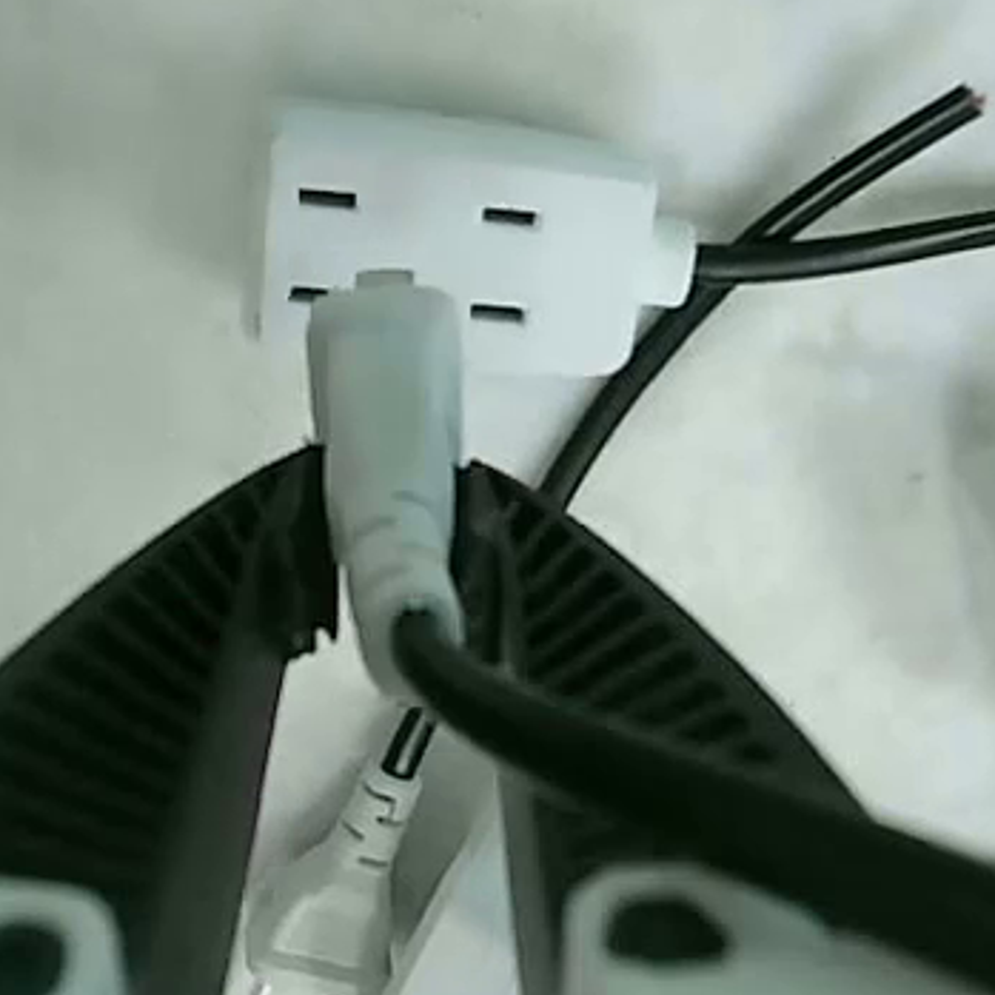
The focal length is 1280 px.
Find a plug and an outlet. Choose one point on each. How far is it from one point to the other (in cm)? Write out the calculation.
Plug: at (383, 414), depth ≈ 12.9 cm
Outlet: at (466, 186), depth ≈ 16.4 cm
Gap across the image ≈ 2.9 cm
Depth gap = 16.4 - 12.9 = 3.5 cm
Total distance = √(gap across the image² + depth gap²) = √(2.9² + 3.5²) = 4.5 cm
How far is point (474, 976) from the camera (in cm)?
21.5
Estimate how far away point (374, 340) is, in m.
0.133
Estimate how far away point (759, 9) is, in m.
0.166
